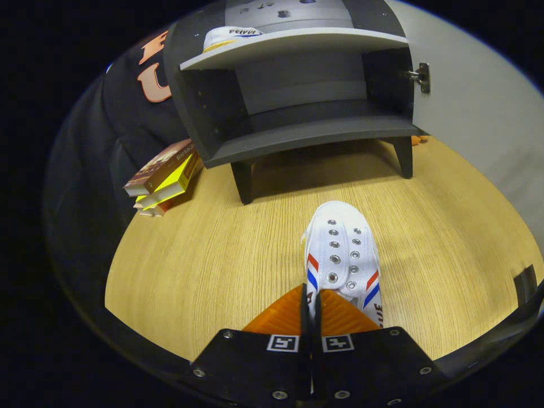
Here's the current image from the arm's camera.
Depth comparison between the spot at (344, 308) and the spot at (180, 205): which is farther? Use a full sentence. Answer: Between the spot at (344, 308) and the spot at (180, 205), the object deeper in the scene is the spot at (180, 205).
distance camera the spot at (409, 173)
Use a full sentence. Answer: Seen from the camera, the spot at (409, 173) lies at a depth of 28.0 centimeters.
The spot at (444, 233) or the spot at (430, 327), farther from camera? Use a full sentence. Answer: Looking at the spot at (444, 233) and the spot at (430, 327), the one further back is the spot at (444, 233).
How far off is the spot at (430, 327) from the spot at (180, 205)? Use a full sentence. Answer: The distance separating the spot at (180, 205) and the spot at (430, 327) is roughly 56.2 centimeters.
Need the closer of the spot at (419, 104) and the spot at (318, 321) to the camera. Use a full sentence. Answer: Of the spot at (318, 321) and the spot at (419, 104), the one nearer the lens is the spot at (318, 321).
Using depth, how far is the spot at (409, 173) from the spot at (444, 233)? Use a full sentence. Answer: The spot at (409, 173) and the spot at (444, 233) sit about 15.2 centimeters from each other.
